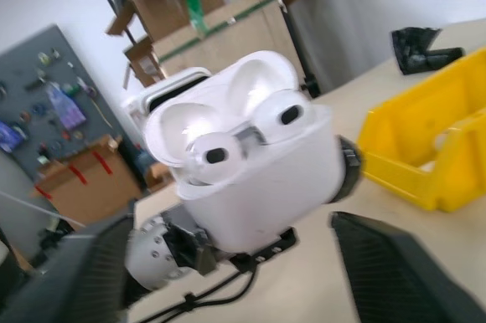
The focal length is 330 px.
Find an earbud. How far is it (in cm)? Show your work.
Pixel: (215, 156)
Opposite edges: (185, 167), (240, 148)
Size in pixels = √((240 − 185)² + (167 − 148)²) = 58 px
Real size ≈ 2.0 cm
Distance = focal length × real size / size in pixels = 330 × 2.0 / 58 = 11.4 cm
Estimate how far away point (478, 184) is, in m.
0.275
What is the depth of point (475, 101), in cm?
36.9
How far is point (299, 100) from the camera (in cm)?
10.7
